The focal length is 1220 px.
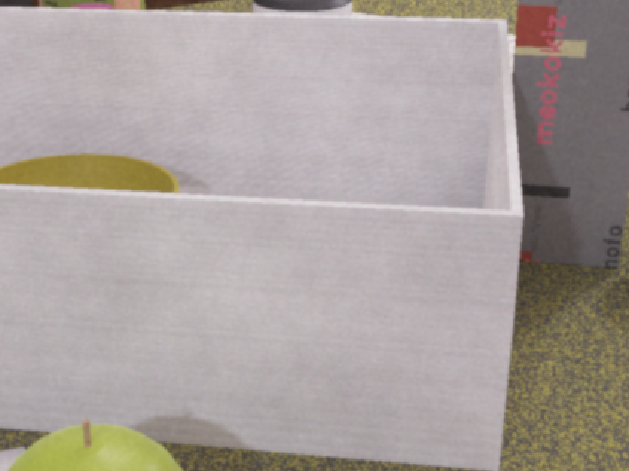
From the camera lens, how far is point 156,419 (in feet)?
1.777

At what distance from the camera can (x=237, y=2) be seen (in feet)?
4.257

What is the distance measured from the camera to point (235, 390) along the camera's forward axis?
1.739 ft

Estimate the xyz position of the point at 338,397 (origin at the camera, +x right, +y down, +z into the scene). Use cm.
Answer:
(1.0, 7.0, 52.5)

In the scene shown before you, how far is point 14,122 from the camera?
2.667 feet

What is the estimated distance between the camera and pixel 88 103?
2.628 feet

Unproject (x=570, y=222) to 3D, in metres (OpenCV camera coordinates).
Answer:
(0.145, -0.007, 0.708)

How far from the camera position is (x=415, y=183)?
79.8 cm

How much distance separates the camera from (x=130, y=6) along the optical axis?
0.866m

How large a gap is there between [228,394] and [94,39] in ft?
1.099

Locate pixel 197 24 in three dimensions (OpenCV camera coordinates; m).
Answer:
(-0.074, -0.133, 0.771)

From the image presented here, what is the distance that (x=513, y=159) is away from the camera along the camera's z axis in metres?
0.538

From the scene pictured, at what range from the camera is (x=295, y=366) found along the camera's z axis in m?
0.522
